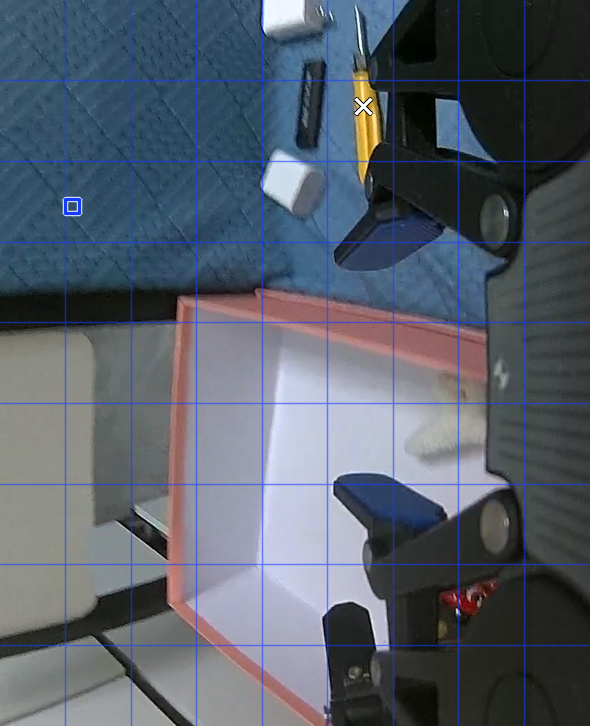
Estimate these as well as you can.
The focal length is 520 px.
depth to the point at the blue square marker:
34.2 centimetres
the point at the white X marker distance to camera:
37.5 centimetres
